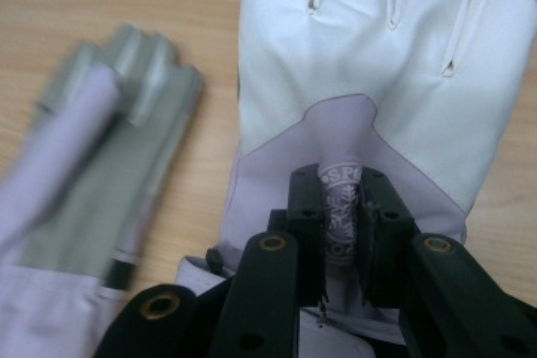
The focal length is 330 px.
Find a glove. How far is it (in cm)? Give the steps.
Pixel: (72, 199)
Endpoints: (11, 171), (146, 222)
Size in pixels = sqrt((146 - 11)^2 + (222 - 171)^2) = 144 px
Physical size: about 8.2 cm
Distance from the camera = focal length * physical size / size in pixels = 330 * 8.2 / 144 = 18.8 cm
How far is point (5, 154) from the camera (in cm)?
24.7
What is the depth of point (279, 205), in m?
0.13
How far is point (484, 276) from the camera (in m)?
0.06
